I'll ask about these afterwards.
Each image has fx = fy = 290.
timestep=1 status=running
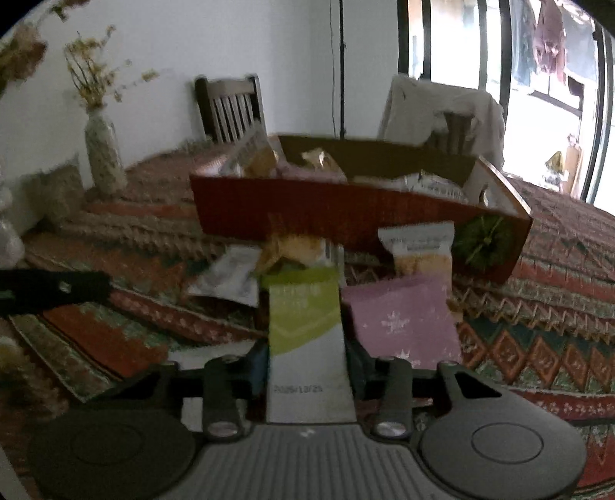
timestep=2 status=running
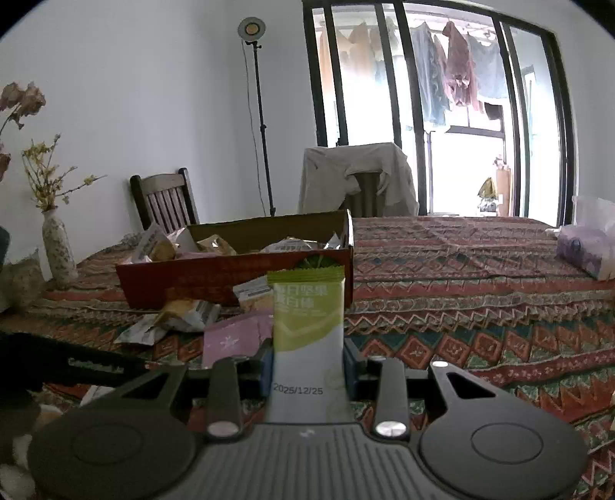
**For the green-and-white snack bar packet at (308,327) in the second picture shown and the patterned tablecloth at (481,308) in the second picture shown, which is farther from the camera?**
the patterned tablecloth

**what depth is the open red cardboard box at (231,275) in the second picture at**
about 323mm

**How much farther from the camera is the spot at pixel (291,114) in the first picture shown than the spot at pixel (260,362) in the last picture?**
1368mm

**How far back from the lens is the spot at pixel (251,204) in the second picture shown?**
about 1997mm

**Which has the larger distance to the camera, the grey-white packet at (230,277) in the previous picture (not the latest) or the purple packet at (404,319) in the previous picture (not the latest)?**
the grey-white packet

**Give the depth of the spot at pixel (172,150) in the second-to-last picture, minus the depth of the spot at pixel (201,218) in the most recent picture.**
-726mm

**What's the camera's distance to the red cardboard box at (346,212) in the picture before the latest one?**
about 237mm

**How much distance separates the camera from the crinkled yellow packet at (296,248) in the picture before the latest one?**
about 226mm

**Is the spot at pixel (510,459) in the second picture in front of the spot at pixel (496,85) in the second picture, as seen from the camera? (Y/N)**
Y

